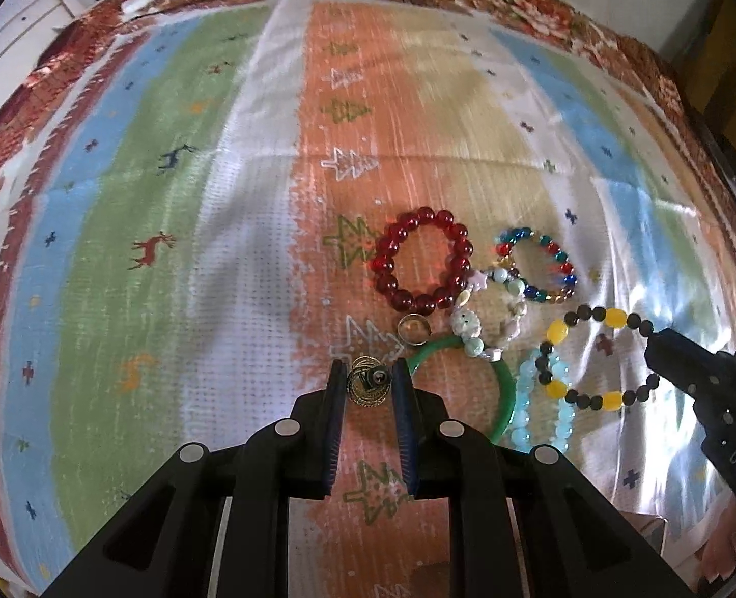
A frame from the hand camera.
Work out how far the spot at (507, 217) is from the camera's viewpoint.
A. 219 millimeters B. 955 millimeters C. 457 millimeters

A.

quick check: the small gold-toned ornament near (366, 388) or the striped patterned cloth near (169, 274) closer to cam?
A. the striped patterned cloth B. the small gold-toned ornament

B.

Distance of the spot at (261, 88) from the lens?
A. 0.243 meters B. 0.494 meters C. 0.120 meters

A.

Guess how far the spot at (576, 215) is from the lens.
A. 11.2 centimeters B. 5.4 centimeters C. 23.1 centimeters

C.

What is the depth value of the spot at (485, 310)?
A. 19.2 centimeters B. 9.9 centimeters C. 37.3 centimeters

A.

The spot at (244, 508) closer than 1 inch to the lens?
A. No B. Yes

A.

